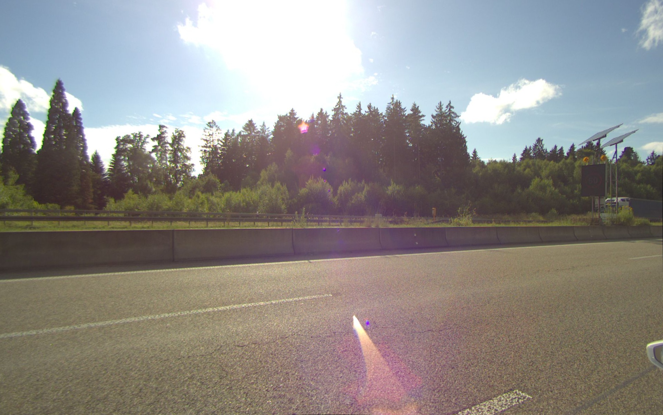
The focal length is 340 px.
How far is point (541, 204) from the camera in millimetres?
76162

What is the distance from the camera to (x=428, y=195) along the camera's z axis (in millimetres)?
60177

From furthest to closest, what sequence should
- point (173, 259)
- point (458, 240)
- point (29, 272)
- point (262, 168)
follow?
point (262, 168), point (458, 240), point (173, 259), point (29, 272)

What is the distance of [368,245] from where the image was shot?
12.3 metres

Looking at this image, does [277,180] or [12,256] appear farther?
[277,180]

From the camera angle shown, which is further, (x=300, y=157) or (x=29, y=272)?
(x=300, y=157)

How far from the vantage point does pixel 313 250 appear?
1118 cm

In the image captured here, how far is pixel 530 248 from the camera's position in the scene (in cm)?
1338

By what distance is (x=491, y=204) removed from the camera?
72.9 metres

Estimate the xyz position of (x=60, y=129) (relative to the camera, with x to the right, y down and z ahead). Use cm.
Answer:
(-6172, -1741, 7680)

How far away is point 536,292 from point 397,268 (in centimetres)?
303

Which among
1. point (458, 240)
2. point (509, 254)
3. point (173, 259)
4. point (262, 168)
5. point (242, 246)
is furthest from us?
point (262, 168)

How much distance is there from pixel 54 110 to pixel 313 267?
94.5 meters

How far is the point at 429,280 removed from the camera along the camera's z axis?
7180 mm

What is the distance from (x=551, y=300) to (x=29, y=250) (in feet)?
35.4

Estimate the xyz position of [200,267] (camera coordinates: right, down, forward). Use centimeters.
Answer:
(-315, 130, 800)

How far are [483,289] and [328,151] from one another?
71910 millimetres

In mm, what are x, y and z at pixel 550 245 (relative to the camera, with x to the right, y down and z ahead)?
(9566, 1499, 15044)

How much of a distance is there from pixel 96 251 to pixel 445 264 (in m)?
8.86

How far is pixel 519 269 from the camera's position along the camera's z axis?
28.5 feet

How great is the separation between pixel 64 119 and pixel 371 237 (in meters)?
94.8

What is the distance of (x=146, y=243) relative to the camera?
890cm

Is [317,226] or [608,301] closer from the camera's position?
[608,301]
